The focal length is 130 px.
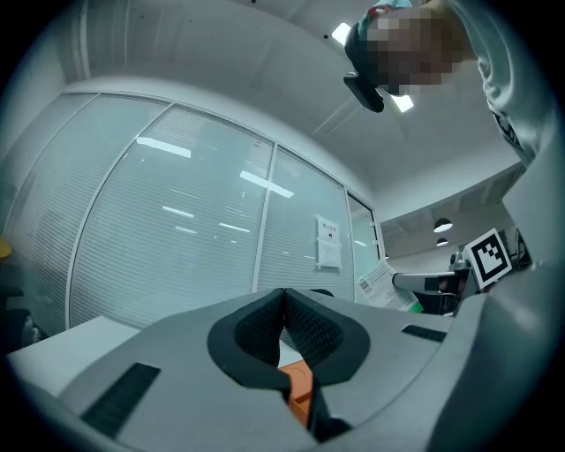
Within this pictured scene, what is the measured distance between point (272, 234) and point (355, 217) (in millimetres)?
1465

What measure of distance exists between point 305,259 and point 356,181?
194.9 cm

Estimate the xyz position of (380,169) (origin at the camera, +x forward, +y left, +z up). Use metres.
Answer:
(2.559, -2.241, 1.271)

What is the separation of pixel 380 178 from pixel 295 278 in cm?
296.3

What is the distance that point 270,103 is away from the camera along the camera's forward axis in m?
1.598

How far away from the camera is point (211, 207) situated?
798 mm

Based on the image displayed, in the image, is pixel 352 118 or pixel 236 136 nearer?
pixel 236 136

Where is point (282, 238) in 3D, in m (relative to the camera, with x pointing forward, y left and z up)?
(1.020, 0.008, -0.108)

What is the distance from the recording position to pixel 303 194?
1303 mm

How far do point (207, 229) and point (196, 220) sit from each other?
0.305ft

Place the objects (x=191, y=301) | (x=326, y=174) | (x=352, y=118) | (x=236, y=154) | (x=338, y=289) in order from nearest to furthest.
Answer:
(x=191, y=301) < (x=236, y=154) < (x=338, y=289) < (x=326, y=174) < (x=352, y=118)

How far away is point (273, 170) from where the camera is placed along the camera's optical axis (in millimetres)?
1175

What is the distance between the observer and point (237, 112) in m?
1.187

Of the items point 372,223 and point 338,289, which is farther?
point 372,223

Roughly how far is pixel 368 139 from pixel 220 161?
2947 mm

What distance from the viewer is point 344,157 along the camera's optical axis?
90.23 inches

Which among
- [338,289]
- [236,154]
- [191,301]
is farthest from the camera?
[338,289]

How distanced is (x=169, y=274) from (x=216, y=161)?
2.739 ft

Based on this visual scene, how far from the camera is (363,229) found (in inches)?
75.06

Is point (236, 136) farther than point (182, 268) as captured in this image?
Yes

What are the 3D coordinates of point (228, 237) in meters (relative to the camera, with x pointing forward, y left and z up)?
(0.804, 0.346, -0.077)

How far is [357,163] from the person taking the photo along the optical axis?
259.2 cm

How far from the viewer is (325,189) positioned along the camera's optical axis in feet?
5.092
